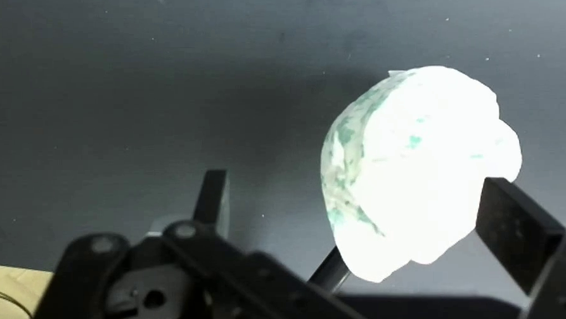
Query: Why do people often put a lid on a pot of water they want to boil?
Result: The lid keeps heat in, so the water boils sooner.
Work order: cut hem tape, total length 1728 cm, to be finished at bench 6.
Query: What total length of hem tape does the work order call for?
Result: The work order calls for 1728 cm of hem tape.
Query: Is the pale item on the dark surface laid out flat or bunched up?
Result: Bunched up
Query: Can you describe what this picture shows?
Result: A black gripper is seen above a dark surface, where a crumpled, brightly lit white item with greenish patches is lying.
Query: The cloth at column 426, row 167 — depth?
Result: 0.255 metres
